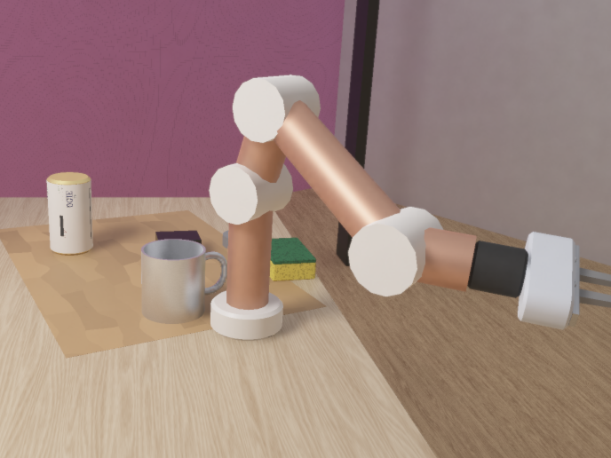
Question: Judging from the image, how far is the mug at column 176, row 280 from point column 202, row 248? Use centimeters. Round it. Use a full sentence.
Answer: Going straight from the mug at column 176, row 280 to point column 202, row 248 covers 6cm.

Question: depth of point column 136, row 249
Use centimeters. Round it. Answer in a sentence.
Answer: The camera's distance to point column 136, row 249 comes out to 114cm.

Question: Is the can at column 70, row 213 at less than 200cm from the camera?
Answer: Yep

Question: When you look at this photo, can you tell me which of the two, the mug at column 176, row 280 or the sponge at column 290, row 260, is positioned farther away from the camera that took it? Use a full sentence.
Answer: Comparing the sponge at column 290, row 260 and the mug at column 176, row 280, the more distant object is the sponge.

